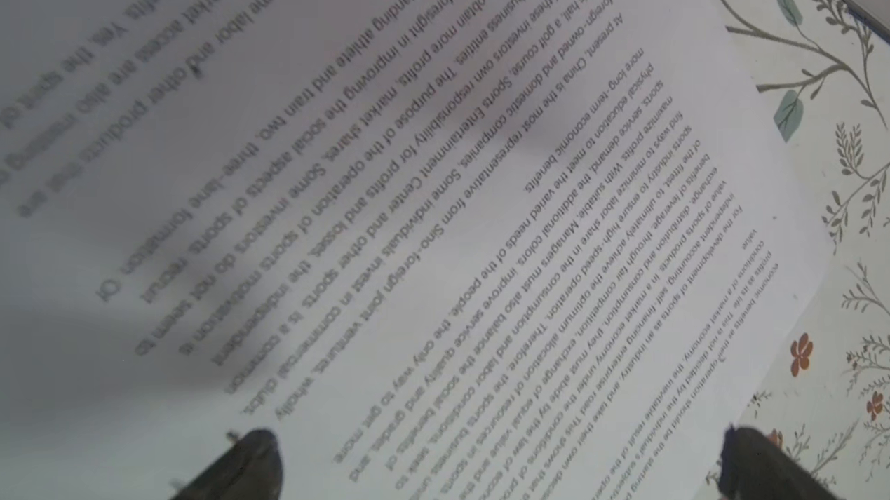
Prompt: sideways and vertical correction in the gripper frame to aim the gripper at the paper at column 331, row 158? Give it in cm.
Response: left 4.2 centimeters and up 4.2 centimeters

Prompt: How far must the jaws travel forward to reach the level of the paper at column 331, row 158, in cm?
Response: 4.5 centimeters

